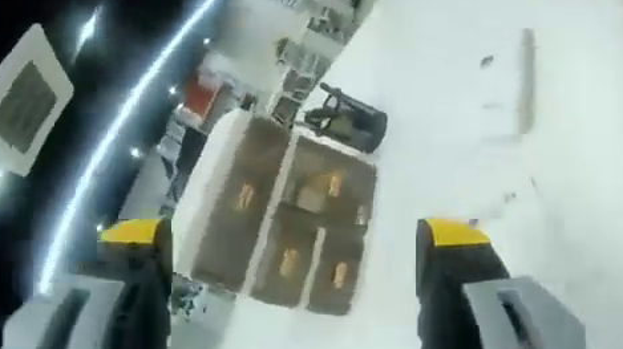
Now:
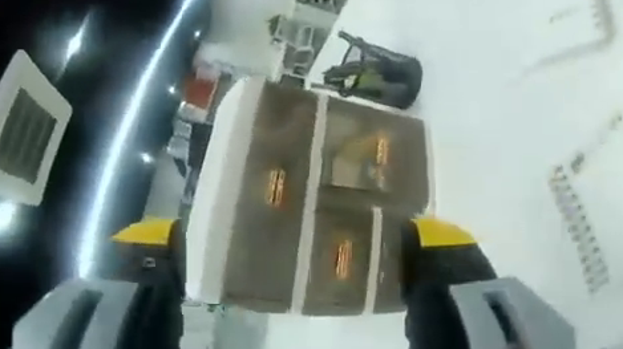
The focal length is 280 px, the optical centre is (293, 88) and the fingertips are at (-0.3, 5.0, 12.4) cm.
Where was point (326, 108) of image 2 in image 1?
[295, 147]
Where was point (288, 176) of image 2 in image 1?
[257, 194]
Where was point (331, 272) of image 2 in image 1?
[276, 270]
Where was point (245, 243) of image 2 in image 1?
[215, 236]
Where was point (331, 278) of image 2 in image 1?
[276, 274]
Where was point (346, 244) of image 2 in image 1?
[292, 251]
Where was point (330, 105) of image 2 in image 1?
[300, 144]
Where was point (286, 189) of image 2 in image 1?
[252, 204]
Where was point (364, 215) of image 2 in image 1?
[311, 233]
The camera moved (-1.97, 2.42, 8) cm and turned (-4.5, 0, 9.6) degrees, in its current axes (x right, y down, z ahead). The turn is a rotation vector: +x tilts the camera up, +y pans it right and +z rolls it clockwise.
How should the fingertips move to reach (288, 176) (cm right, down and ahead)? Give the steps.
Same point in image 1: (257, 194)
Lens distortion: too large to triangulate
Depth ≈ 24.7 cm
Right of the camera ≈ -0.5 cm
Down from the camera ≈ 8.0 cm
Offset = (right, down, depth) − fingertips = (-0.5, 8.0, 24.7) − (-0.3, 5.0, 12.4) = (-0.2, 3.0, 12.3) cm
Is that point where the fingertips would close? no
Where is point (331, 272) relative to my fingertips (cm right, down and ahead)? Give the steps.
Same point in image 1: (276, 270)
Lens distortion: too large to triangulate
Depth ≈ 20.8 cm
Right of the camera ≈ 3.4 cm
Down from the camera ≈ 16.3 cm
Offset = (right, down, depth) − fingertips = (3.4, 16.3, 20.8) − (-0.3, 5.0, 12.4) = (3.7, 11.3, 8.4) cm
Is that point where the fingertips would close? no
